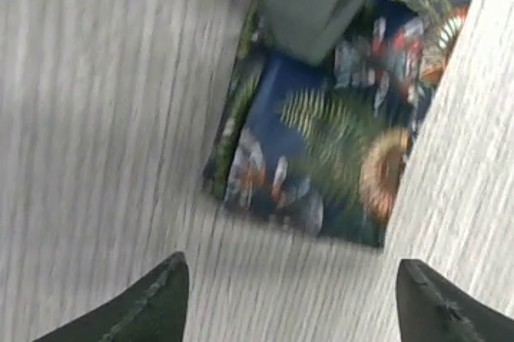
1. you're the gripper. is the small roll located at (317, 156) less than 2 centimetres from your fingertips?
No
